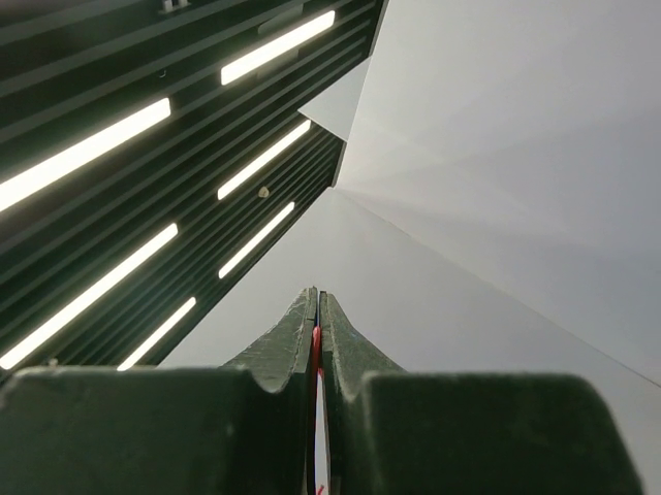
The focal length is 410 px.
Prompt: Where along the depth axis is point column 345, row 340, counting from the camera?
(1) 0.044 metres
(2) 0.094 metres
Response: (2) 0.094 metres

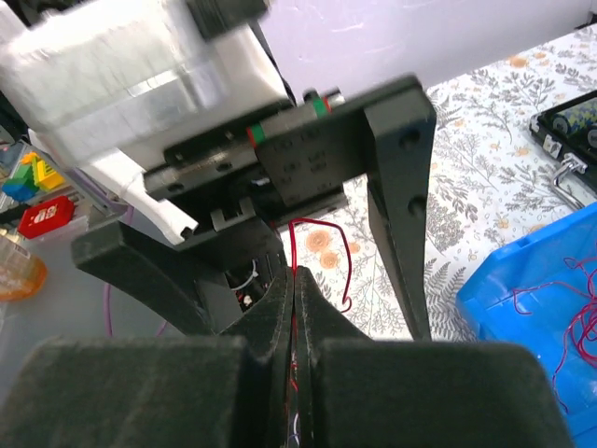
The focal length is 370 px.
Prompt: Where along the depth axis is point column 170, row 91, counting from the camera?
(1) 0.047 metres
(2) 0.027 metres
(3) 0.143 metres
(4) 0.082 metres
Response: (4) 0.082 metres

